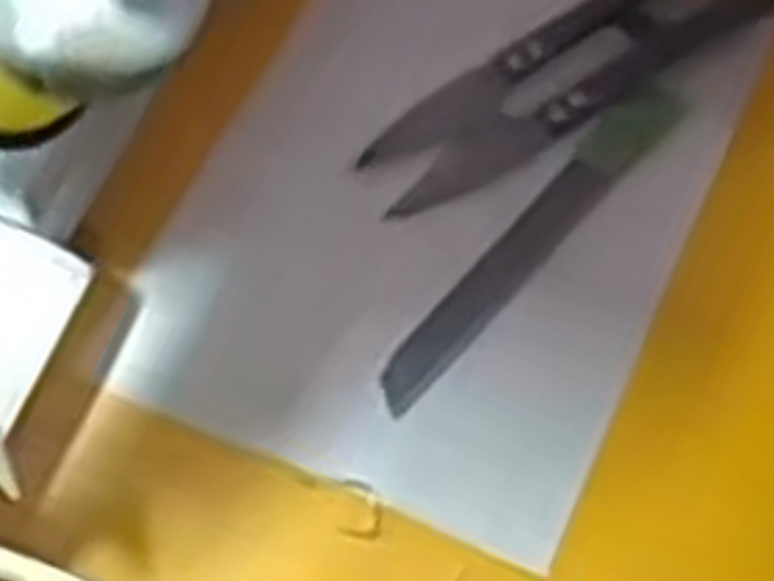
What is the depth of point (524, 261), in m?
0.35
